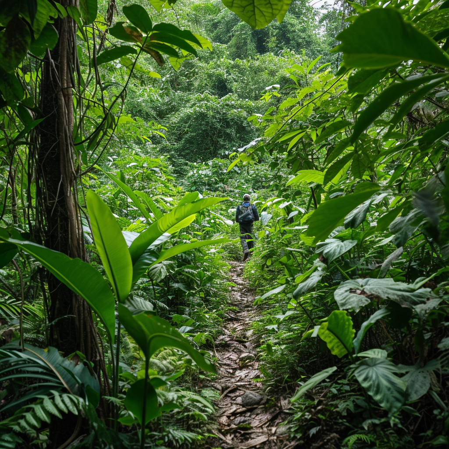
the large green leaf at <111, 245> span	2ft.
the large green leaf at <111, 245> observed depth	9ft.
